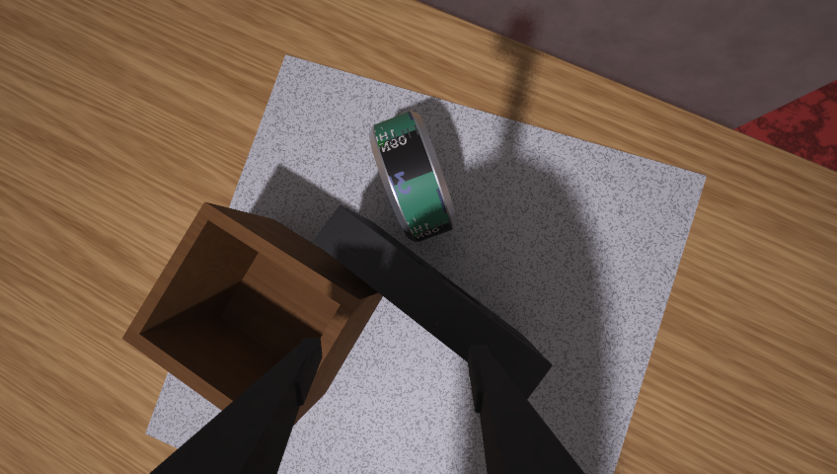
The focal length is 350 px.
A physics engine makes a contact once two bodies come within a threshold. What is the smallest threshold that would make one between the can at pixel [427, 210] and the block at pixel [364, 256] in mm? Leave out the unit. 7
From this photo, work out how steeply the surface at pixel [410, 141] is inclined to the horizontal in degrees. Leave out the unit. 14
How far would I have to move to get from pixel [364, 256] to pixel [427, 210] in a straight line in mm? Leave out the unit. 46
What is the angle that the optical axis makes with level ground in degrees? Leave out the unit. 83
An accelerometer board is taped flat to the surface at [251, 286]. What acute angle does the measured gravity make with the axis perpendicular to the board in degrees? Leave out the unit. 0
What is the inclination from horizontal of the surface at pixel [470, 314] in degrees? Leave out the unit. 0
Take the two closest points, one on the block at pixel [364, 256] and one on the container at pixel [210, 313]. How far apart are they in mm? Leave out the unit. 10
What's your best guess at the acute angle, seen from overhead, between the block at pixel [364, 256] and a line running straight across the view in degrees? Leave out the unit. 37
